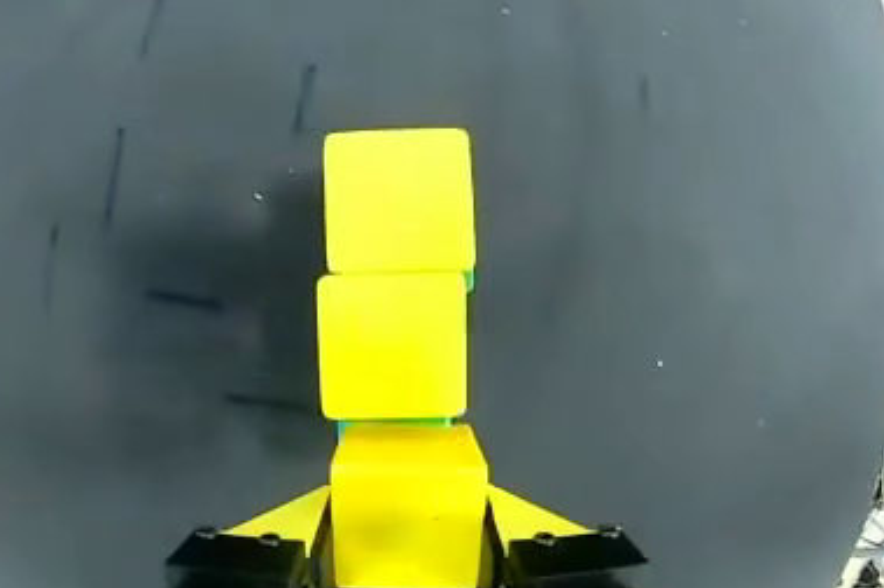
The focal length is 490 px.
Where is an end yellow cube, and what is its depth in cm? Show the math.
Position in the image: (390, 330)
Opposite edges: (320, 346), (465, 346)
Apparent size = 465 - 320 = 145 px
Actual size: about 2.9 cm
Depth = focal length * actual size / apparent size = 490 * 2.9 / 145 = 9.8 cm
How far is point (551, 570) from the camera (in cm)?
6.6
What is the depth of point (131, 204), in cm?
18.5
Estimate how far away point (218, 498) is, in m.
0.19
